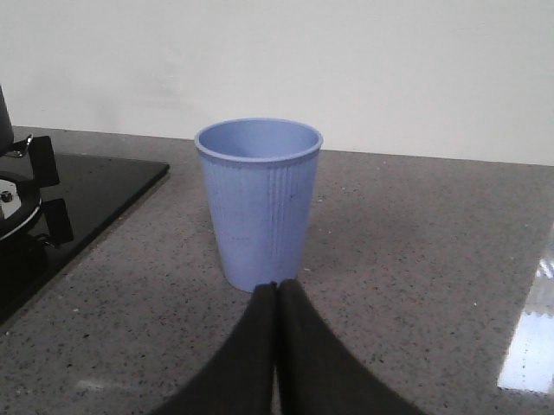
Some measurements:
1. Let me know whether the spot at pixel (279,78) is farther from the camera than 0.3 m.
Yes
2. Who is nearer to the camera, the spot at pixel (24,291) or the spot at pixel (151,259)?
The spot at pixel (24,291) is nearer the lens.
3. I need to know which of the spot at pixel (284,220) and the spot at pixel (378,164) is farther from the camera.
The more distant is the spot at pixel (378,164).
4. Depth estimate for the spot at pixel (273,230), please. In metres, please. Roughly is fine.
It's roughly 0.26 m from the lens.
5. I'd like the distance from the camera to the spot at pixel (259,191). In metres, please. Roughly is fine.
About 0.25 m from the camera.
6. Q: distance between the spot at pixel (273,230) and the spot at pixel (151,259) (metres)? Roughly is fine.
Just about 0.12 m.
